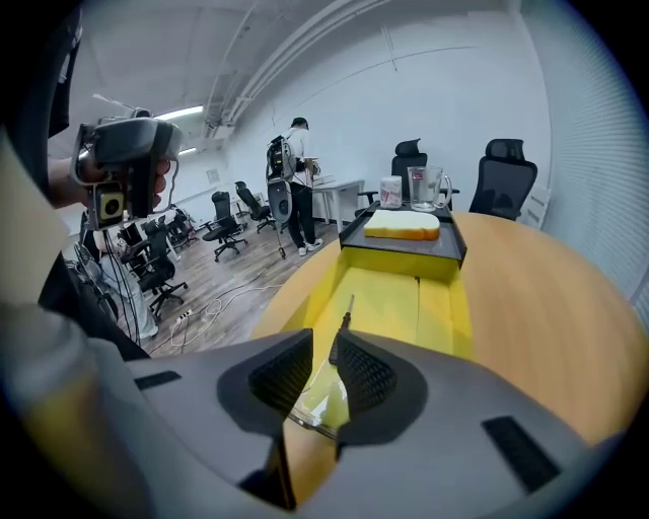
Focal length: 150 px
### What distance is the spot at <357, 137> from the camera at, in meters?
It's roughly 1.614 m from the lens.

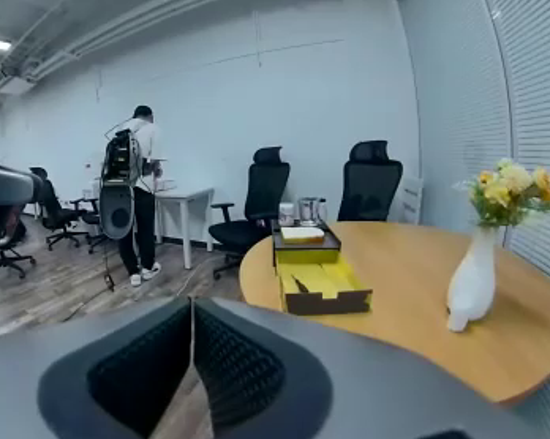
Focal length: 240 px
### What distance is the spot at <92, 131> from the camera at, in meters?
It's roughly 2.616 m from the lens.

